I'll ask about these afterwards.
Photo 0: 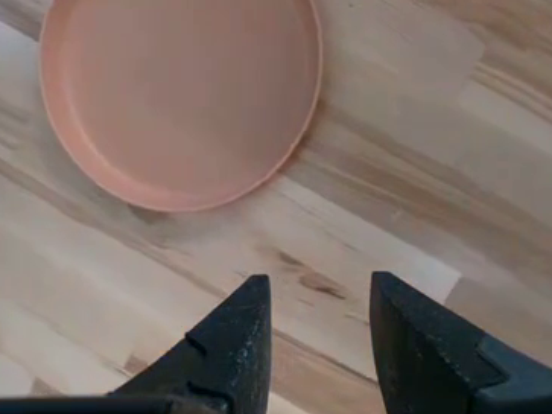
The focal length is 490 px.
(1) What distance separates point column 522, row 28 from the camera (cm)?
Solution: 29.1 cm
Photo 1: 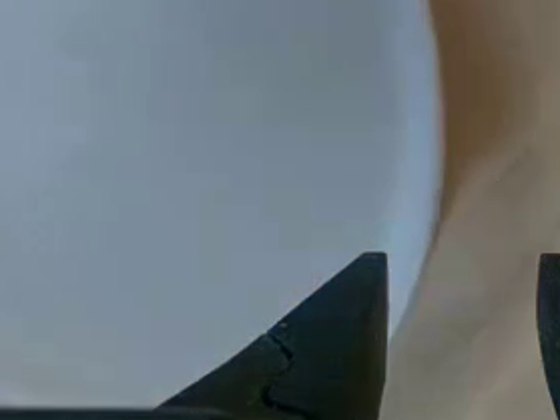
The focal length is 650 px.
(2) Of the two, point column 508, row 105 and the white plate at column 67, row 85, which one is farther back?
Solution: the white plate at column 67, row 85
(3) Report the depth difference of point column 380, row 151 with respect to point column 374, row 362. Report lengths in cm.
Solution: 4.6 cm
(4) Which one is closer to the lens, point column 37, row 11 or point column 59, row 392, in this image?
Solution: point column 37, row 11
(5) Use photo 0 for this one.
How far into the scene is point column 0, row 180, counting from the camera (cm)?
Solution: 35.7 cm
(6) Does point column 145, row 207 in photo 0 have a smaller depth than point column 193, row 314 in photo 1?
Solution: nope
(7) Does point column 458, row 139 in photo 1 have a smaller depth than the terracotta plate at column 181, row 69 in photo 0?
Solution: yep
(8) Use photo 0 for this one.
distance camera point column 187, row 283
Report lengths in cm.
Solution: 33.9 cm
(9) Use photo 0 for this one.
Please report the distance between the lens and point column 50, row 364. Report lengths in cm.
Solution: 36.2 cm
